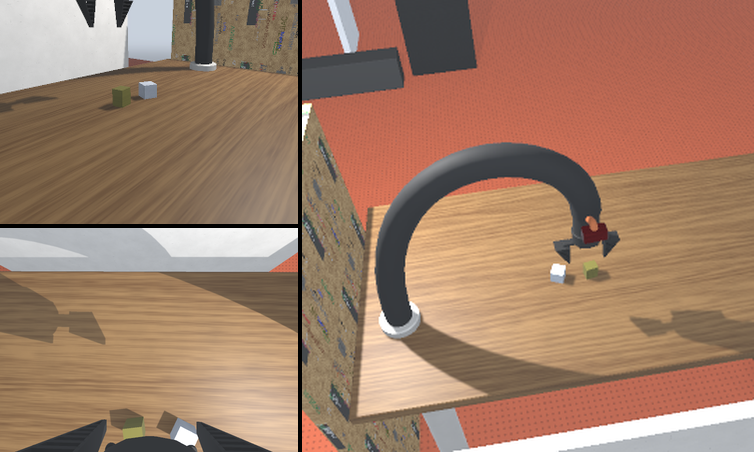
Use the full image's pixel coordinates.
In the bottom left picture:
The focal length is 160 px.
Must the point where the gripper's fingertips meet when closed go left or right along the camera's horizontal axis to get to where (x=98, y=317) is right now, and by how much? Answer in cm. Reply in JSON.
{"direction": "left", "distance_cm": 8.9}

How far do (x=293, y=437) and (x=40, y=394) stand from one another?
42.4 cm

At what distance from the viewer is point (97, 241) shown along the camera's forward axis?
1.915ft

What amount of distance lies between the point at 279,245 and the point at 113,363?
0.72 metres

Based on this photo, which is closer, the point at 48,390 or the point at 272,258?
the point at 48,390

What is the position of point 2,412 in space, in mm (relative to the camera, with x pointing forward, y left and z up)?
(284, 255, -126)

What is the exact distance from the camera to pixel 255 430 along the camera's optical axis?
26.3cm

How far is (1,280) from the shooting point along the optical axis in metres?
0.29

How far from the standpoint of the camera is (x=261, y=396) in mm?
265

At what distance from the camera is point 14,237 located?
0.57 metres

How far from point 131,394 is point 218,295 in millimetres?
223

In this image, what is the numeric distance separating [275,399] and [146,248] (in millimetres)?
607

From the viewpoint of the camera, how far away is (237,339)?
27.1 cm

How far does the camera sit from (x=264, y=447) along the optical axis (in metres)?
0.26

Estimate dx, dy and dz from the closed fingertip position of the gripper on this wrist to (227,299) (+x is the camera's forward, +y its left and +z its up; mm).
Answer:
(145, -130, 137)

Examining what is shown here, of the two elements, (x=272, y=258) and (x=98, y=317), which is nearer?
(x=98, y=317)

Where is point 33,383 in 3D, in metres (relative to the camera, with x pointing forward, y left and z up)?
(0.283, 0.201, -0.076)

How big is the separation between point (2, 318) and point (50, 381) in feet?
0.47

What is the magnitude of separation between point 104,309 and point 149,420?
8.05 inches

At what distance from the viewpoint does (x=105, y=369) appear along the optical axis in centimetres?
27.9

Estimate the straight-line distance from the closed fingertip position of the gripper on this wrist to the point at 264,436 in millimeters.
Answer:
243

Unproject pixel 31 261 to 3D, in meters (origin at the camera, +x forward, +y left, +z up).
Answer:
(0.736, 0.533, 0.356)

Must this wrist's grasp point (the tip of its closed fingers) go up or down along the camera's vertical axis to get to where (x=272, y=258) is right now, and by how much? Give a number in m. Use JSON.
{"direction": "up", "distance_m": 0.402}

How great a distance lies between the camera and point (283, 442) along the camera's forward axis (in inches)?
10.24

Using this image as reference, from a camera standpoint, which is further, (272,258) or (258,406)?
(272,258)
